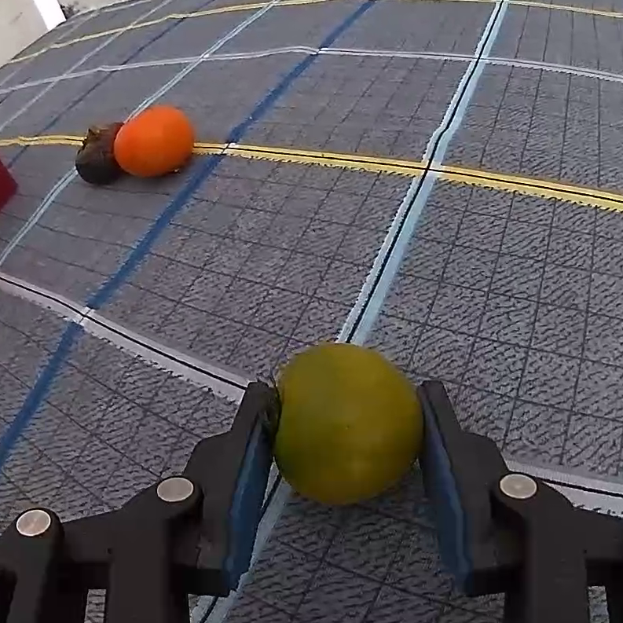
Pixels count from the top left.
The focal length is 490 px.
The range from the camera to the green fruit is 3.7 in.
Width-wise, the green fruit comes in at 1.2 in.
